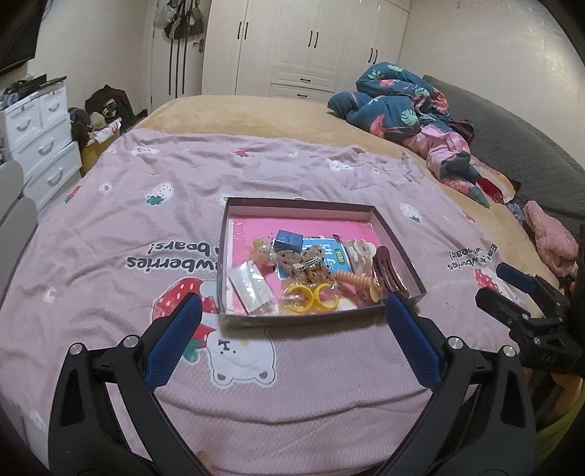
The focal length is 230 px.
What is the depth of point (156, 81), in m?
2.16
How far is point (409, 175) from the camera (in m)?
0.72
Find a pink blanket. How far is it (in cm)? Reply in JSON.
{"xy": [332, 397], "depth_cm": 20.4}
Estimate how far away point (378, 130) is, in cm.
111.9
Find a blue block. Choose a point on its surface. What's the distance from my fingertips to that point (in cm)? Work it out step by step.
Where the fingertips would meet: pixel (291, 292), depth ≈ 13.1 cm
Blue block: pixel (287, 240), depth ≈ 34.8 cm
Ahead = object depth - fingertip depth = 34.8 - 13.1 = 21.7 cm
Right of the fingertips ≈ -0.6 cm
Down from the fingertips ≈ -2.4 cm
Total distance = √(ahead² + right² + down²) = √(21.7² + (-0.6)² + (-2.4)²) = 21.8 cm
